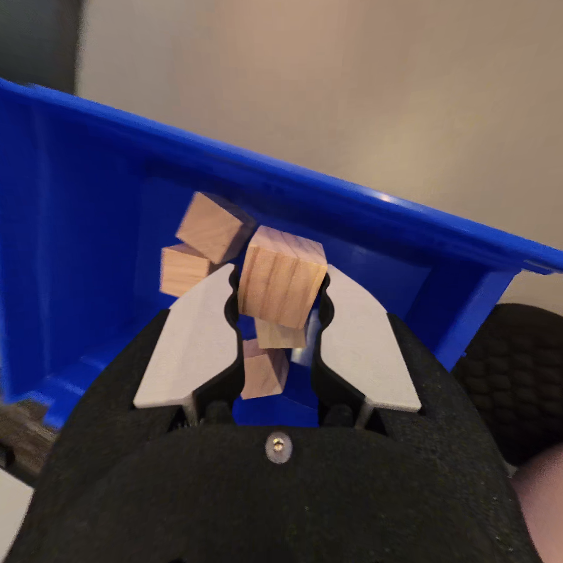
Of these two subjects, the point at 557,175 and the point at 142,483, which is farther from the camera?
the point at 557,175

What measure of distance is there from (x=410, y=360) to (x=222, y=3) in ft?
0.844

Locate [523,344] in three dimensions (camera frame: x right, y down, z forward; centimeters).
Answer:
(18.0, 4.7, 17.6)

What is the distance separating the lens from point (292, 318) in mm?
123

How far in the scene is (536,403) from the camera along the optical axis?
18.5 centimetres

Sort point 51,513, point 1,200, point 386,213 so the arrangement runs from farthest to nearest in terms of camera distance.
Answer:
point 1,200, point 386,213, point 51,513

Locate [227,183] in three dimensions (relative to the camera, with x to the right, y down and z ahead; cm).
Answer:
(-4.5, -8.3, 19.9)

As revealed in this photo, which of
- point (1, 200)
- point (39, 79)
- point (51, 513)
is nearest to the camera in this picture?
point (51, 513)

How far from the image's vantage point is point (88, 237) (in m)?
0.186

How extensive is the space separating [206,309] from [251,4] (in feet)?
0.717

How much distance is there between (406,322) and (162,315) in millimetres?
190

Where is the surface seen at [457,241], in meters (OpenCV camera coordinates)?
(0.082, -0.019, 0.110)

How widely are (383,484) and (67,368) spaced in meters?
0.268

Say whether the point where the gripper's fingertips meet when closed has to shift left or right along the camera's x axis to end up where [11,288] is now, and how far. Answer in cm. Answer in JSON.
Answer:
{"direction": "left", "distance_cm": 17.4}

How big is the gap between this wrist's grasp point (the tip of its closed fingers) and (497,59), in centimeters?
19.2

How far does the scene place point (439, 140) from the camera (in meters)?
0.167

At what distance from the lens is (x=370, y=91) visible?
0.549 feet

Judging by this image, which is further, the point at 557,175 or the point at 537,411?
the point at 537,411

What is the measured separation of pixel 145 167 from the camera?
210mm

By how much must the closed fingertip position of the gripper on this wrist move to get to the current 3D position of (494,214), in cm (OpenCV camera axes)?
(15.7, -4.1, 2.9)

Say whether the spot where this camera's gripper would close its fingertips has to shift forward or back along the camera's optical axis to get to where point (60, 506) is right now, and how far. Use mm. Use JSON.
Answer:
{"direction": "back", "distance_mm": 100}

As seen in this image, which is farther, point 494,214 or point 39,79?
point 39,79

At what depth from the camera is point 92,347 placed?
229 mm

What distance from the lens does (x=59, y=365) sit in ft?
0.666

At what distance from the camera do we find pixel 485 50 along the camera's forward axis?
15.0 cm

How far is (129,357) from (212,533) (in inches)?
2.05

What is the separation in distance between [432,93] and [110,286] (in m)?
0.302
